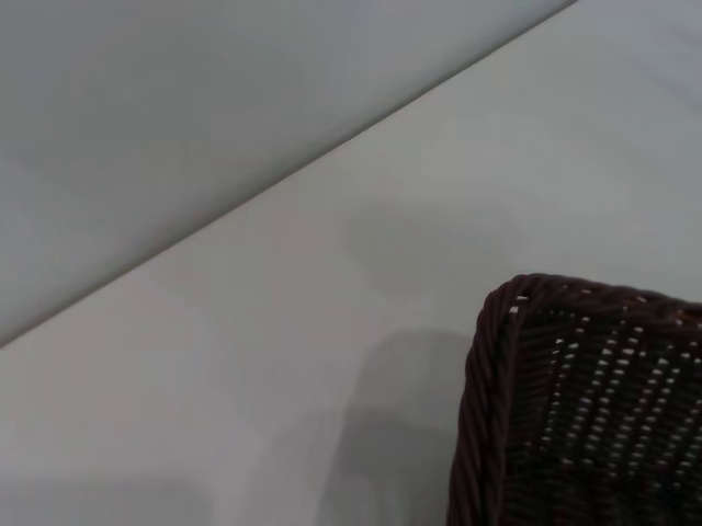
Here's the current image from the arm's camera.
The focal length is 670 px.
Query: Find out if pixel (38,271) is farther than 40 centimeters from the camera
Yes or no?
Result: no
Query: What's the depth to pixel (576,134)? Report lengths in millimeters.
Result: 492 millimeters
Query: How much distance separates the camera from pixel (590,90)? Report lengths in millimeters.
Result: 524 millimeters
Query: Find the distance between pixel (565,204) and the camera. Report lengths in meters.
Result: 0.449 meters
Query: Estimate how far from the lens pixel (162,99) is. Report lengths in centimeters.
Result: 30.2 centimeters
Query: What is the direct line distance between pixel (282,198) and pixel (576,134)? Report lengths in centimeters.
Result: 23.1 centimeters
